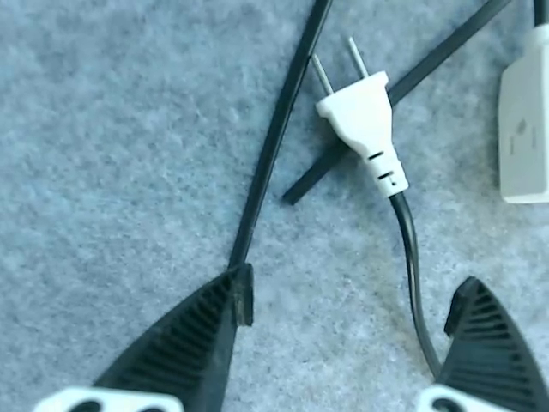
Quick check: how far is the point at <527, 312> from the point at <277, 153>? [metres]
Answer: 0.114 metres
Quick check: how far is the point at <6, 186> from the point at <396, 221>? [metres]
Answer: 0.136 metres
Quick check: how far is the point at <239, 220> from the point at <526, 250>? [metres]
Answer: 0.108 metres
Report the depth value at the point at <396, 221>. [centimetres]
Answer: 14.2 centimetres
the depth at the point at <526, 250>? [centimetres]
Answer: 14.6 centimetres
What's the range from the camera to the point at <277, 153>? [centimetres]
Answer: 13.5 centimetres
